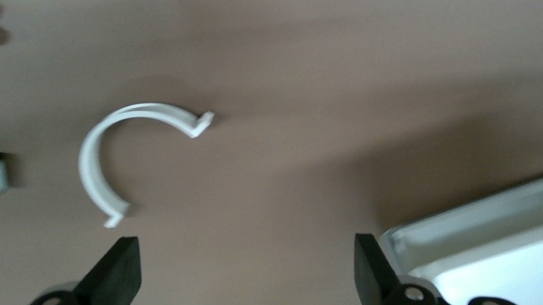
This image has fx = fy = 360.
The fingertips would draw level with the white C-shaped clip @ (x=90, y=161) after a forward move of 0.260 m.
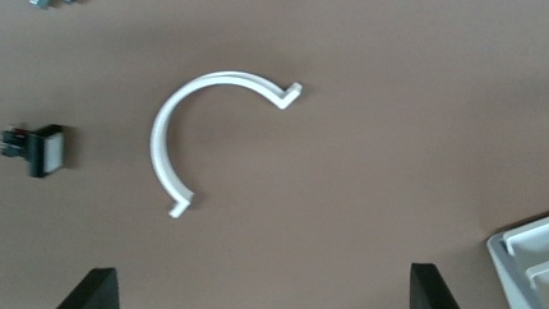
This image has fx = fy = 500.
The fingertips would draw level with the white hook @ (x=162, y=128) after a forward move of 0.354 m.
